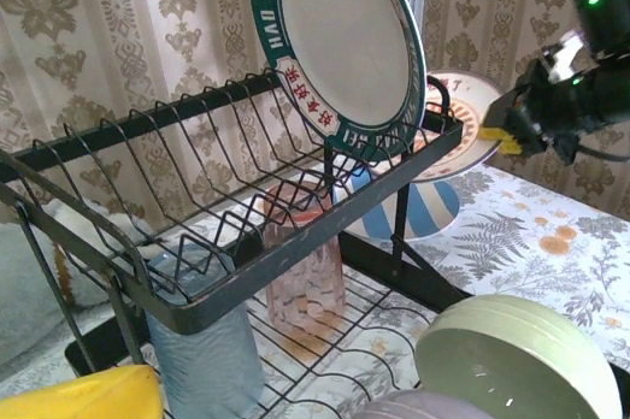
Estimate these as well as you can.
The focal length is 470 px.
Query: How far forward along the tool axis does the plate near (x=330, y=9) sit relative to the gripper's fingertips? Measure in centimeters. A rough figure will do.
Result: 33
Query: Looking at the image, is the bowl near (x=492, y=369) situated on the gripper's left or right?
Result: right
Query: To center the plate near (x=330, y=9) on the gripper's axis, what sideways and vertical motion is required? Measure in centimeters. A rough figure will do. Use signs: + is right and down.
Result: [-5, -6]
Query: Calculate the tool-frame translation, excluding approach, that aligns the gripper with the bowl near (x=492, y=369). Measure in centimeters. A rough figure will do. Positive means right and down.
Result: [8, 21]
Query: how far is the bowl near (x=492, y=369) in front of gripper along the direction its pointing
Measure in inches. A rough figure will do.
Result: 9
